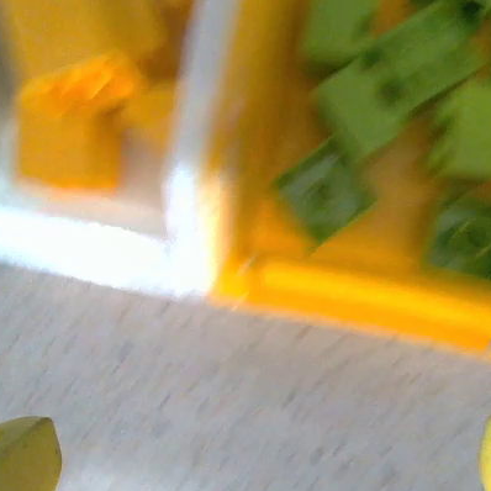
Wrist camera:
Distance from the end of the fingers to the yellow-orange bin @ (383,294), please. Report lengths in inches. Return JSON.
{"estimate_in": 3.4}
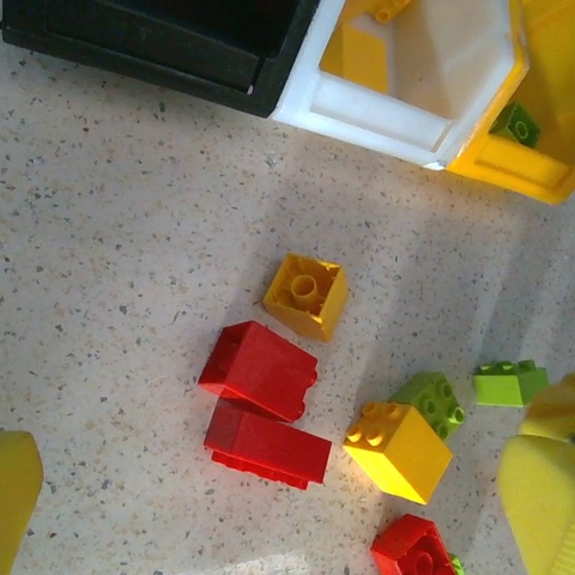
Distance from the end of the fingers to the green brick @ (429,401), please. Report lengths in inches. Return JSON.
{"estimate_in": 7.5}
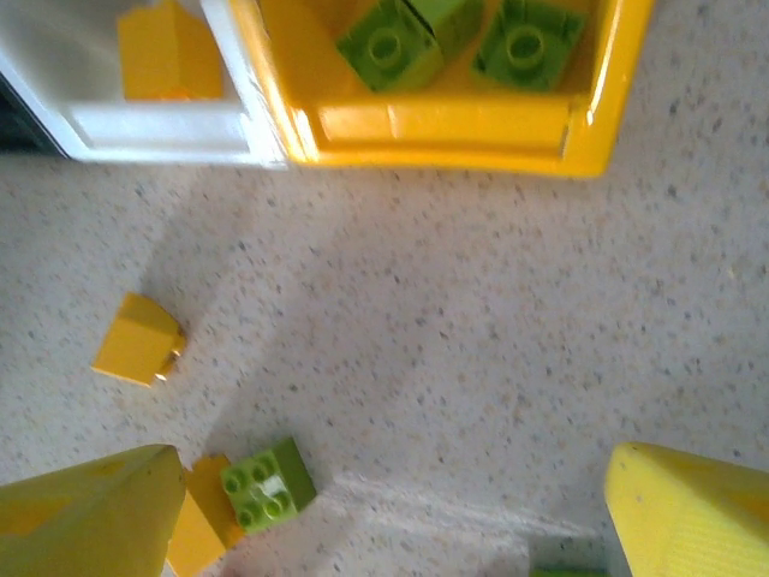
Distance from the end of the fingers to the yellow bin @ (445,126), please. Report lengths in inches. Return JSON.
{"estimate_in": 4.6}
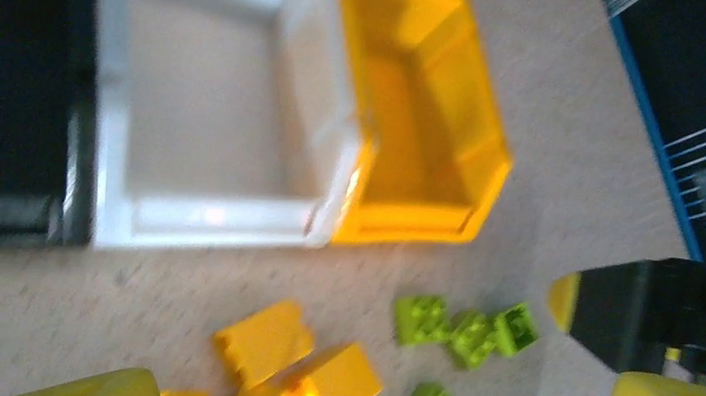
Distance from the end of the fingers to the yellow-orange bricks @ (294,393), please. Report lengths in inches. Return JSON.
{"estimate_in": 6.5}
